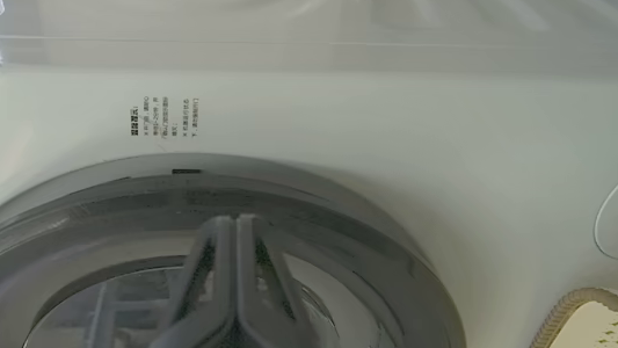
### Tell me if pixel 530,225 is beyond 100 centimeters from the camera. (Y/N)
N.

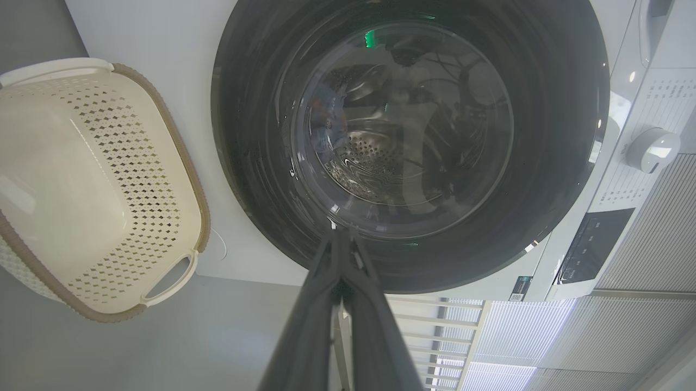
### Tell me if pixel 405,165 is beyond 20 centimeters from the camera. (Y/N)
Y.

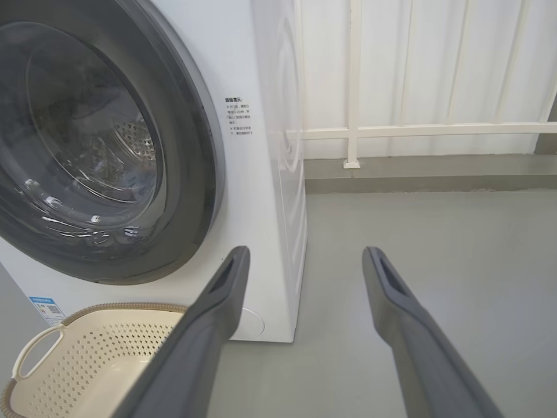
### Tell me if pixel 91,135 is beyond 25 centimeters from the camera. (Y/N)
Y.

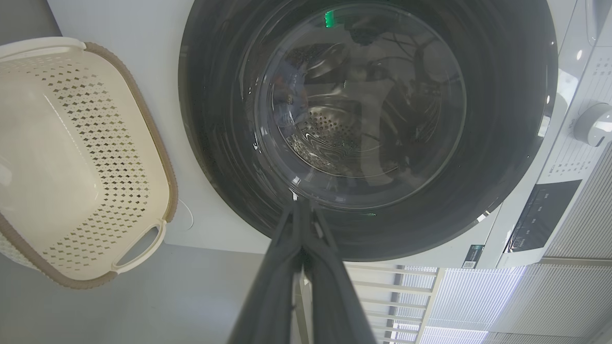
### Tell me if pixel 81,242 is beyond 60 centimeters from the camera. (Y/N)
N.

